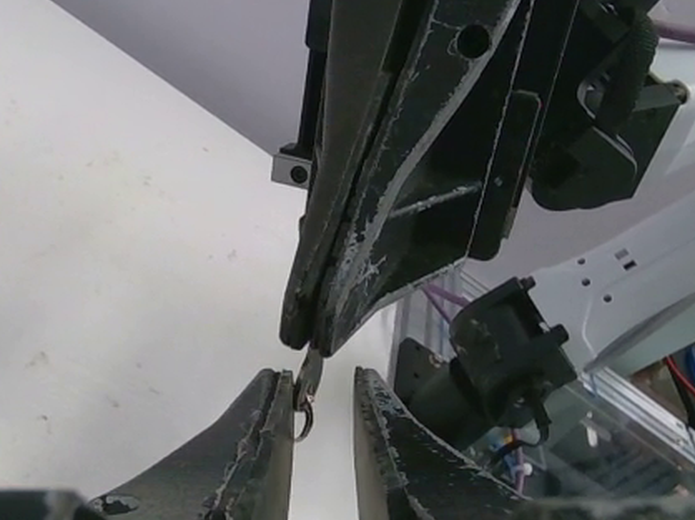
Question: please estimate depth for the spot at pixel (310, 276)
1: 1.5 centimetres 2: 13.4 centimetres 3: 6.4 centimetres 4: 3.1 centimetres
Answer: 2: 13.4 centimetres

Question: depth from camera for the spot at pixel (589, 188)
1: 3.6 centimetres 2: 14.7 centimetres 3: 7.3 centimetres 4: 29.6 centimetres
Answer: 4: 29.6 centimetres

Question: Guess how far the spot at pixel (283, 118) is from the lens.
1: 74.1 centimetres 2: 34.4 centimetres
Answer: 1: 74.1 centimetres

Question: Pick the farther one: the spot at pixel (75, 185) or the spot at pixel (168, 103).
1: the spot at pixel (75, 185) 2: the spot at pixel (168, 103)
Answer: 2: the spot at pixel (168, 103)

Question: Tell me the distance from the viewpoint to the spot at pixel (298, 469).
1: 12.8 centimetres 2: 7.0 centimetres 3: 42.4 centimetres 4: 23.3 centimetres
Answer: 3: 42.4 centimetres

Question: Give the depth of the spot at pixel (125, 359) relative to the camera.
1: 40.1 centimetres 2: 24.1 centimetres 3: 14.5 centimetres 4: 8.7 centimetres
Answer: 1: 40.1 centimetres

